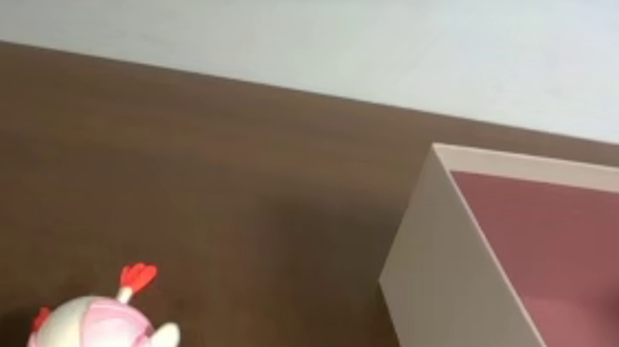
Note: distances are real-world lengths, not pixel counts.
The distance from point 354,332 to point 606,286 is 16.1 centimetres.
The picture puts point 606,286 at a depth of 44.2 centimetres.
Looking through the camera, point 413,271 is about 39.3 centimetres away.
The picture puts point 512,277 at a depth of 43.2 centimetres.
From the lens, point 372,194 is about 50.8 centimetres away.
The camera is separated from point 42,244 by 37.7 centimetres.
